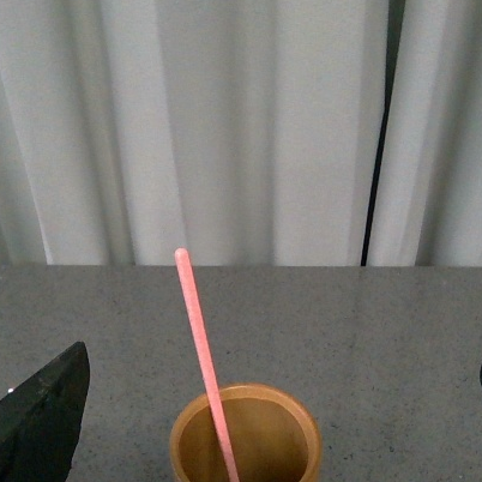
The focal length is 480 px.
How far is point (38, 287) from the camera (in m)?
0.612
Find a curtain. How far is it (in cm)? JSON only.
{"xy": [380, 112], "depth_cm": 56.9}
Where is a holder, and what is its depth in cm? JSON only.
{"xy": [245, 465], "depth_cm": 31.0}
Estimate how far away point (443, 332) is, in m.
0.524
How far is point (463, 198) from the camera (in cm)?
61.8
